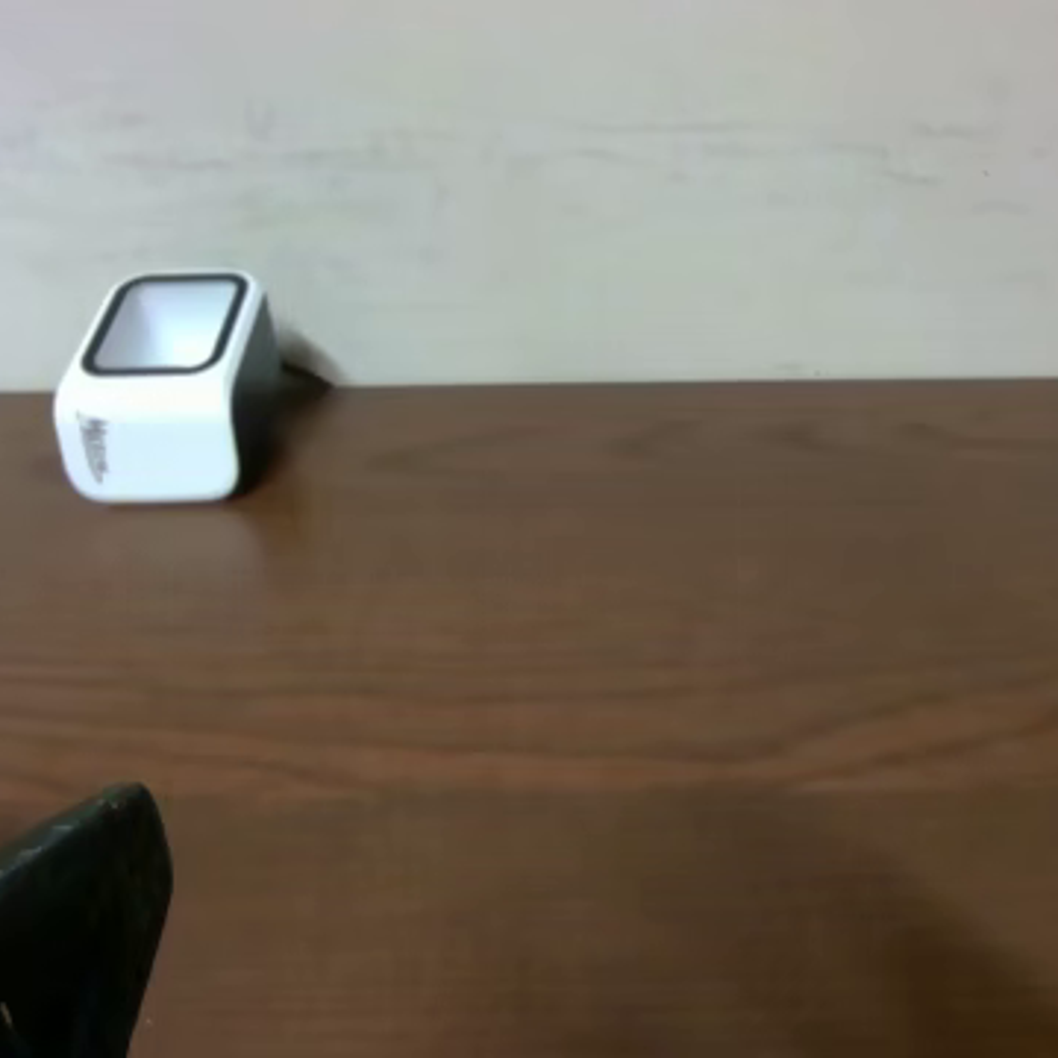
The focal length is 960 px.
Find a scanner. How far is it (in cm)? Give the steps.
Pixel: (163, 389)
Edges: (57, 386), (280, 386)
Size in pixels = 280 - 57 = 223 px
True size ≈ 11.1 cm
Depth = focal length · true size / size in pixels = 960 · 11.1 / 223 = 47.8 cm
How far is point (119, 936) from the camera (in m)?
0.083
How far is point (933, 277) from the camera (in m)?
0.569
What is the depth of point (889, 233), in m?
0.556
